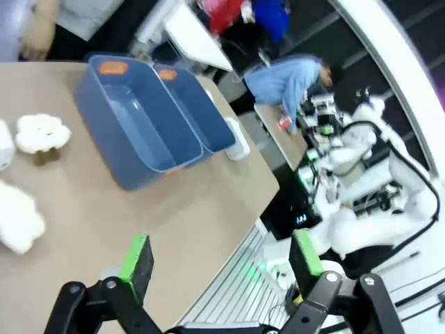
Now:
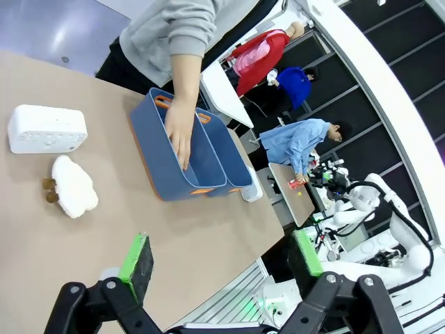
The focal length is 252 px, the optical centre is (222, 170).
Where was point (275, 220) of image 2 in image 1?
[268, 174]
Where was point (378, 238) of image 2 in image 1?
[376, 172]
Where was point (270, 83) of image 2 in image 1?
[245, 21]
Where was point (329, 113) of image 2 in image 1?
[313, 46]
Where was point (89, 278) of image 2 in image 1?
hidden
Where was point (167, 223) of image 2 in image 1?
[138, 217]
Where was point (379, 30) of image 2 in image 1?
out of view
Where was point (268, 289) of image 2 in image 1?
[268, 250]
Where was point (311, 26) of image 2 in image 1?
out of view
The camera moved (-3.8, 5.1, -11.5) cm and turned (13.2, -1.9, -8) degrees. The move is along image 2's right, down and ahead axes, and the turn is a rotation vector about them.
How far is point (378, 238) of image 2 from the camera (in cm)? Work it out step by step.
In image 1: (376, 172)
Lens distortion: too large to triangulate
Estimated depth ≈ 385.6 cm
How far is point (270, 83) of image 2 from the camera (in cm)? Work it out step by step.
In image 1: (245, 21)
Lens distortion: too large to triangulate
Estimated depth ≈ 318.1 cm
